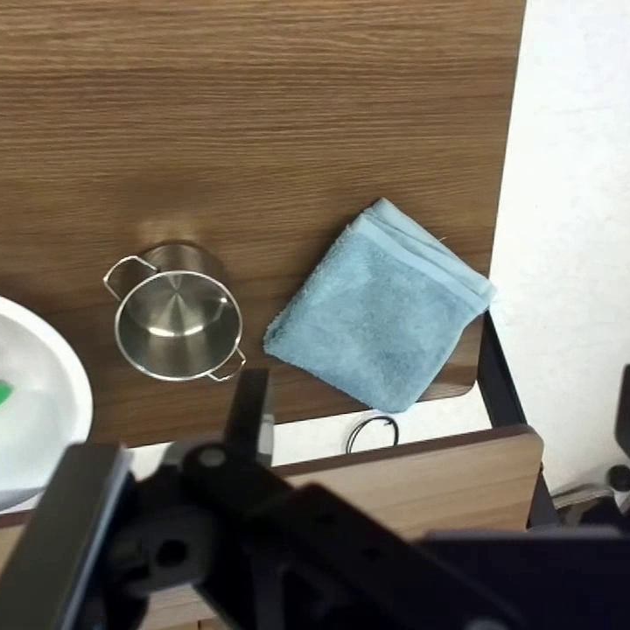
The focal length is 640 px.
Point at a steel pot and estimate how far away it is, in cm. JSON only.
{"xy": [178, 324], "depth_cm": 56.5}
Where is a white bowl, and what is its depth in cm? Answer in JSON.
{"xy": [31, 350], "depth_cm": 52.8}
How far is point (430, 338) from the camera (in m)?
0.64
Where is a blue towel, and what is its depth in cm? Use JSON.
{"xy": [381, 306], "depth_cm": 61.8}
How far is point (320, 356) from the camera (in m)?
0.63
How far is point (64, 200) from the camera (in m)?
0.52
